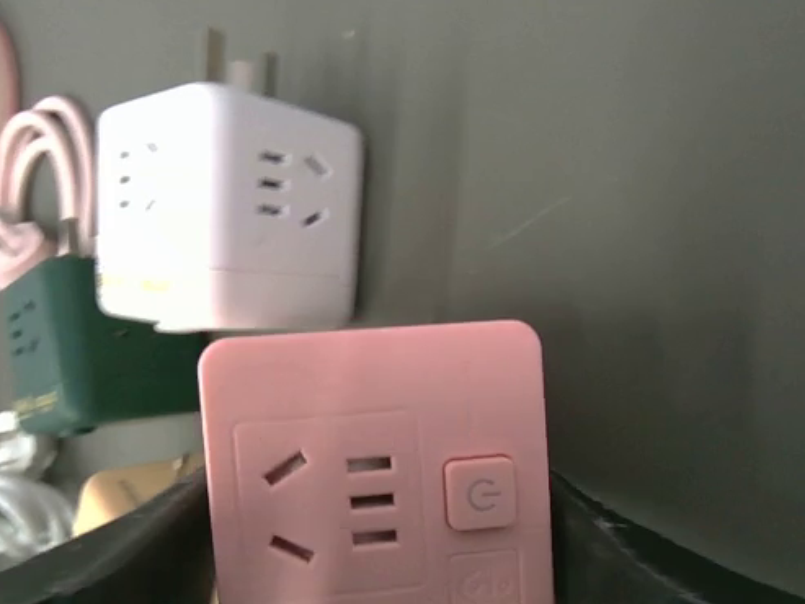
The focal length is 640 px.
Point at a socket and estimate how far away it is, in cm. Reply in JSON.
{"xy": [379, 454], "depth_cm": 10.7}
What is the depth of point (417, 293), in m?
0.177
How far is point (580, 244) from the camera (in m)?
0.144
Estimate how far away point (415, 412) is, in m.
0.108
